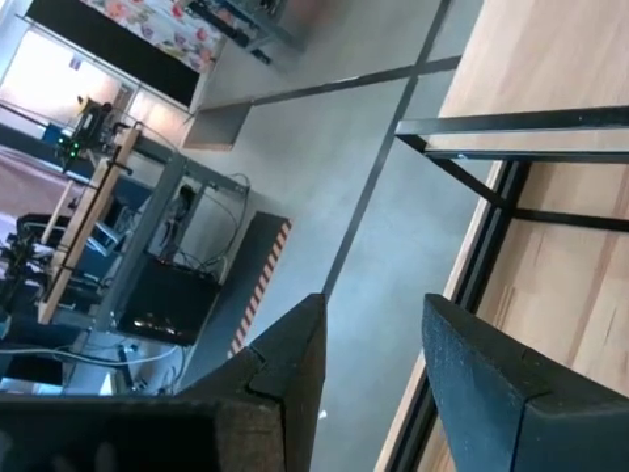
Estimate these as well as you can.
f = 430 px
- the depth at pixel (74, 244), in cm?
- about 265.7 cm
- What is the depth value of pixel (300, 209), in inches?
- about 96.9 in
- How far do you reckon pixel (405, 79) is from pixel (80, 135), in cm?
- about 221.6 cm
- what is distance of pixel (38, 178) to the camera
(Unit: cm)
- about 340.8 cm
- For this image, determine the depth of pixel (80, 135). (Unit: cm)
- about 297.3 cm
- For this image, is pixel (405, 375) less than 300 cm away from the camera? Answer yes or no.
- yes
